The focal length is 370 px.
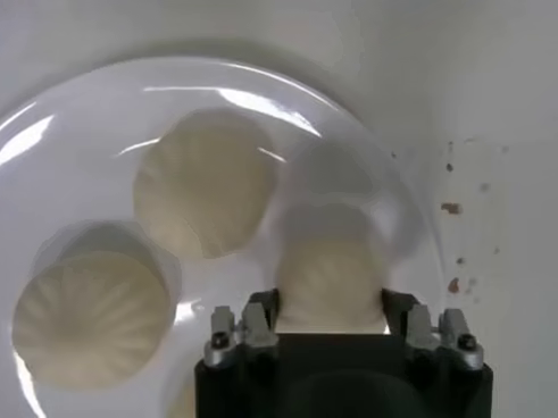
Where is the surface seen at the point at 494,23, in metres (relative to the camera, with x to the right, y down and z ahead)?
(0.157, -0.136, 0.256)

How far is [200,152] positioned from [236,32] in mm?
90

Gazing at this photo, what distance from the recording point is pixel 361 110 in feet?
0.833

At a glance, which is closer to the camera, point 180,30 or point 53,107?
point 53,107

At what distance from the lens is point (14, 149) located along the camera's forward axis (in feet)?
0.734

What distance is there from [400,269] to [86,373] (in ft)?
0.623

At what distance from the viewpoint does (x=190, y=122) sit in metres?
0.233

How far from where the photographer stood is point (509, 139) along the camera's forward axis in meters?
0.257

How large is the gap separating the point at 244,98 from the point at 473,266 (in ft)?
0.640

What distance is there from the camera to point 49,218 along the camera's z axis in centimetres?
23.9

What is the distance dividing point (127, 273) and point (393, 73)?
0.222 meters

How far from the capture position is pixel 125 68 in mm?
218

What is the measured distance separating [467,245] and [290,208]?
131mm

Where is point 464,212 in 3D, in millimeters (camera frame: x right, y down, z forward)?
(133, 3, 256)

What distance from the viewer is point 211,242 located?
0.728ft

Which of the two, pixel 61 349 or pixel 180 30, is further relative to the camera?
pixel 180 30

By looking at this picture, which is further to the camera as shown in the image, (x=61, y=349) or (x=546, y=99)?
(x=546, y=99)

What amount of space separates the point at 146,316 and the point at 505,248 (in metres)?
0.246

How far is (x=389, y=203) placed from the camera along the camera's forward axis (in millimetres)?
237

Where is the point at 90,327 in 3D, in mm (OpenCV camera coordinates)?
(-101, 64, 209)

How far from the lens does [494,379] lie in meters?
0.256
